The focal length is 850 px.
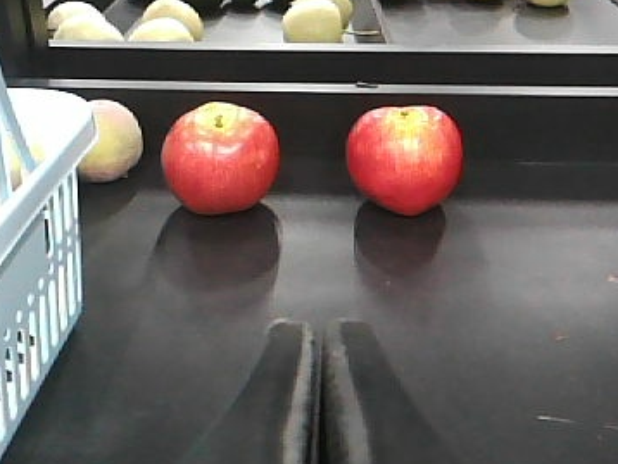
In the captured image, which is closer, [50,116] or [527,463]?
[527,463]

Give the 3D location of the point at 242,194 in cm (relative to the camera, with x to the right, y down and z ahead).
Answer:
(-5.5, -3.1, 70.4)

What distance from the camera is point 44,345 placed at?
0.518 m

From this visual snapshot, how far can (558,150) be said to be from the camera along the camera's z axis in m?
0.822

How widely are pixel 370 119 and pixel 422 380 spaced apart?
0.260 m

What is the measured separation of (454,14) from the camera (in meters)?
1.284

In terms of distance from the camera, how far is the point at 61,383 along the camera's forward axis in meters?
0.540

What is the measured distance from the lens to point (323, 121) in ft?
2.673

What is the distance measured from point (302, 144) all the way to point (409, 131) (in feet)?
0.519

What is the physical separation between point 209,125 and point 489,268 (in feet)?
0.828

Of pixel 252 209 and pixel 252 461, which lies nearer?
pixel 252 461

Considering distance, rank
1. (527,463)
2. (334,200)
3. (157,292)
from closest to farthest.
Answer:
(527,463)
(157,292)
(334,200)

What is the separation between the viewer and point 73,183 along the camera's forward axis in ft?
1.726

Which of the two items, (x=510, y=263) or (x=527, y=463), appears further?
(x=510, y=263)

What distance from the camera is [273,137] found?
71.8 centimetres

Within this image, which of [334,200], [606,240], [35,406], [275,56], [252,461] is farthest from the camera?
[275,56]

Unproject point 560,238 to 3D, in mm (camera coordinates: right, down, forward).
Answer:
(204, 5, 696)

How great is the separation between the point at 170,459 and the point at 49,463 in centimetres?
6.5

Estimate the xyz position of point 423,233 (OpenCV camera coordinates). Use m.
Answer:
(0.094, 0.001, 0.706)

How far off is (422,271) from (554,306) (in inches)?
3.94

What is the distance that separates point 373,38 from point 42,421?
27.14 inches

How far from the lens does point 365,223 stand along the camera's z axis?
2.366ft

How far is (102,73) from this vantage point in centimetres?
92.3
